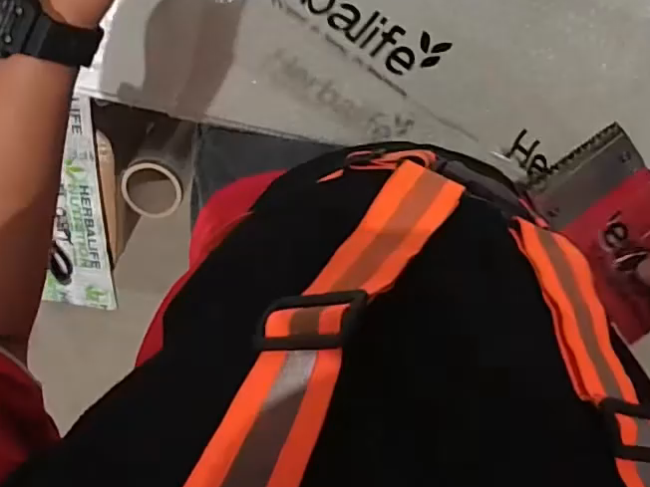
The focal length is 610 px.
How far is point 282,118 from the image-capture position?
20.74 inches

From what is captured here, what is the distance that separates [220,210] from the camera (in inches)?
19.99

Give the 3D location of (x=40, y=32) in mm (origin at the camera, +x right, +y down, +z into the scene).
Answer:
(-142, -98, 264)

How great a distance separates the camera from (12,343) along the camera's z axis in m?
0.346

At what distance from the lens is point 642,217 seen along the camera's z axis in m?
0.365

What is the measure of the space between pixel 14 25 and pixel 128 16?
0.242 metres

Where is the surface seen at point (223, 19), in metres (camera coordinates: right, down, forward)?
(-0.088, -0.185, 0.484)

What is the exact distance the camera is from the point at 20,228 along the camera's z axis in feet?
1.020

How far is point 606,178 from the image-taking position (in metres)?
0.363

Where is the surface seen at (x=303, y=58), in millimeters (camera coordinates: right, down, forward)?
(-19, -156, 500)

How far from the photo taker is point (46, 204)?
0.324 m

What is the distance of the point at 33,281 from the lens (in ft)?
1.120

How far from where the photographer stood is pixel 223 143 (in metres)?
0.549
